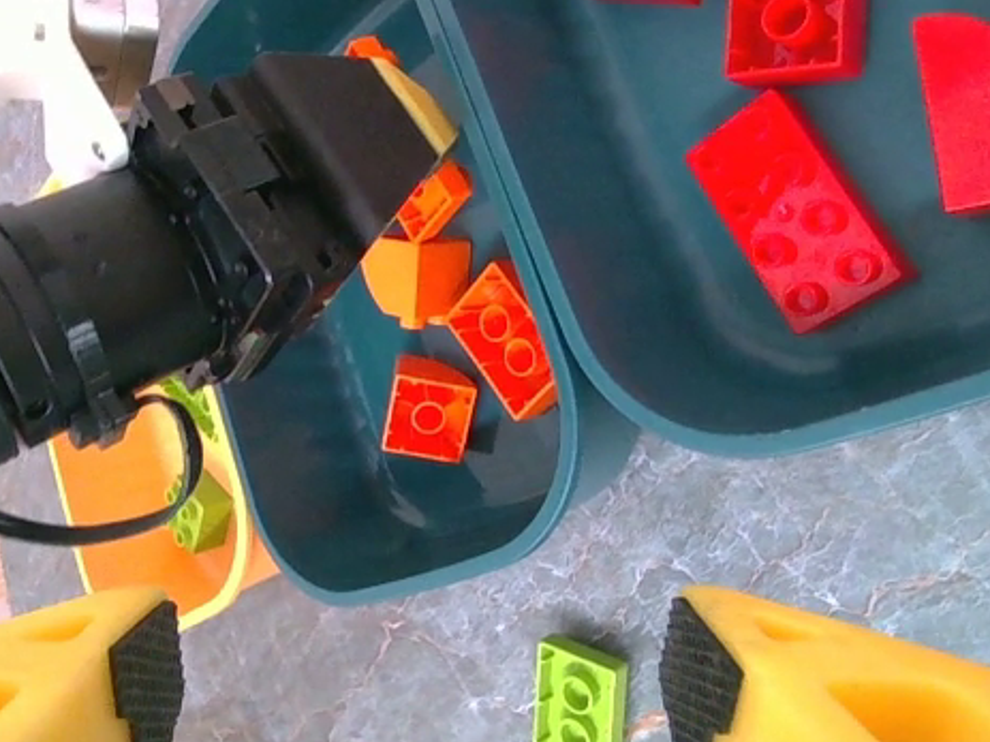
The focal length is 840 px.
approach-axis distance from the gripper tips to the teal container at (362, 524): 21 cm
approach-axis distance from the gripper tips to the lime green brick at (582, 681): 14 cm
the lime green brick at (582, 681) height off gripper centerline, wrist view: 17 cm down
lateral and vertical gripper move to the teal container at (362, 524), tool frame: 2 cm to the left / 16 cm down
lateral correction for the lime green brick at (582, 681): 6 cm to the right
